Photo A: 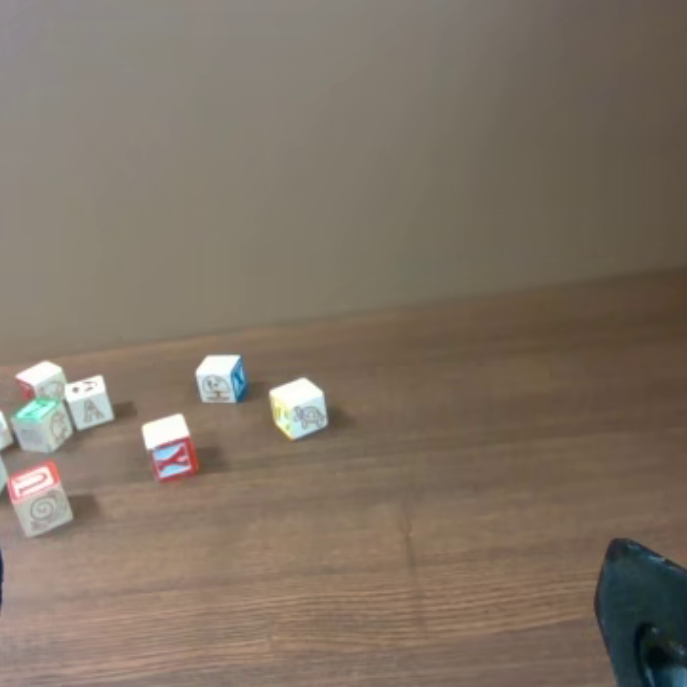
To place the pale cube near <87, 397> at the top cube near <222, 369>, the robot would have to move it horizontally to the right in the image.
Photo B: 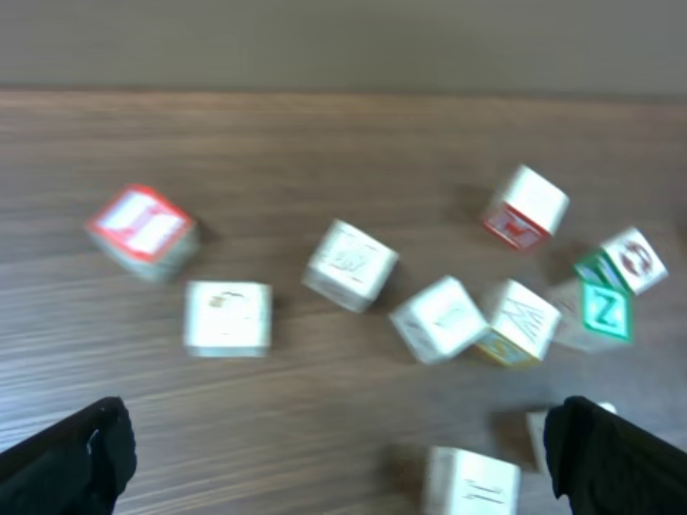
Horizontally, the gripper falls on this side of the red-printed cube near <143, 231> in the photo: right
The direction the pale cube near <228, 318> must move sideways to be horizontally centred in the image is right.
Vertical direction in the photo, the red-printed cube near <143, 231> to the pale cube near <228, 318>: down.
